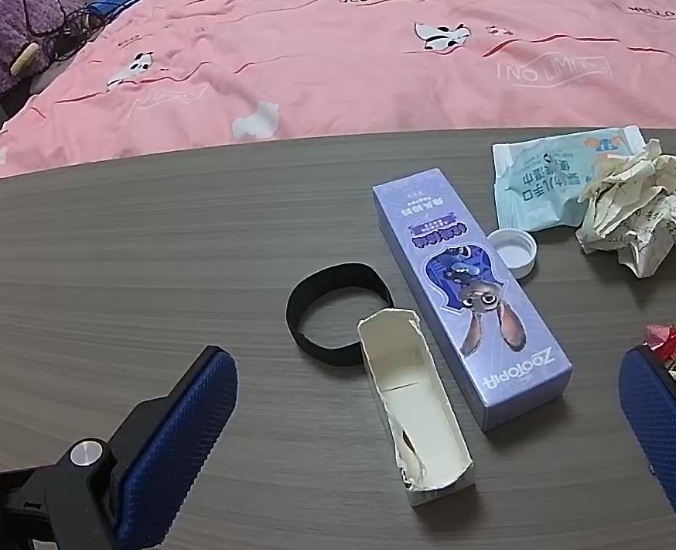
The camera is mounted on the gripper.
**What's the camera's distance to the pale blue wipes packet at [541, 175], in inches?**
Looking through the camera, the pale blue wipes packet at [541, 175] is about 10.4 inches away.

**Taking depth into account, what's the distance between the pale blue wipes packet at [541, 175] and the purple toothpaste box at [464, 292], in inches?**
The distance separating the pale blue wipes packet at [541, 175] and the purple toothpaste box at [464, 292] is roughly 4.0 inches.

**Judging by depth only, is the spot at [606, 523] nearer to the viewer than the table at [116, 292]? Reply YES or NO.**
YES

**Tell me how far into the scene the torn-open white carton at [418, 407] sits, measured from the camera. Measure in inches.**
The torn-open white carton at [418, 407] lies at roughly 7.3 inches from the camera.

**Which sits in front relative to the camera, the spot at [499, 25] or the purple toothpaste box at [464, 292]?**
Measured from the camera, the closer of the spot at [499, 25] and the purple toothpaste box at [464, 292] is the purple toothpaste box at [464, 292].

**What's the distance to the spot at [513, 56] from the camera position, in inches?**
The spot at [513, 56] sits 20.5 inches from the camera.

